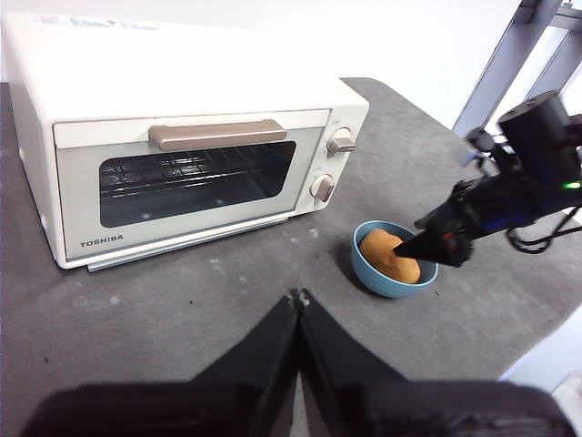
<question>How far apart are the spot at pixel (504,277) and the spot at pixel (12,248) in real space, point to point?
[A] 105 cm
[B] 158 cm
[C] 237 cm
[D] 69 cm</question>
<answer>D</answer>
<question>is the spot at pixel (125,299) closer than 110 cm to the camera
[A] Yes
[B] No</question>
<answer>A</answer>
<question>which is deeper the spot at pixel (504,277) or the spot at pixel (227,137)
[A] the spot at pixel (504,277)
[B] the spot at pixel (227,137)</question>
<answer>A</answer>
